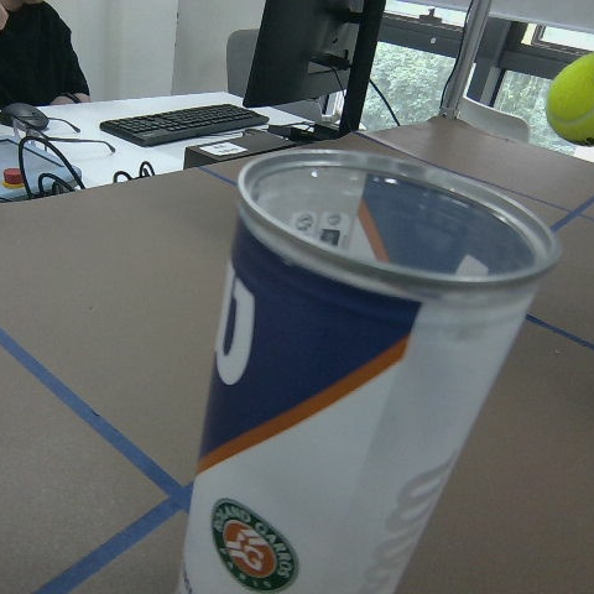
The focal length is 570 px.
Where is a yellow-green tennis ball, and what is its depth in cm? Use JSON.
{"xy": [585, 110], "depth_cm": 40.0}
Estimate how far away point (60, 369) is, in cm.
39.5
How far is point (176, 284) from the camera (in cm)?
51.4
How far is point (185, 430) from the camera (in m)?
0.362
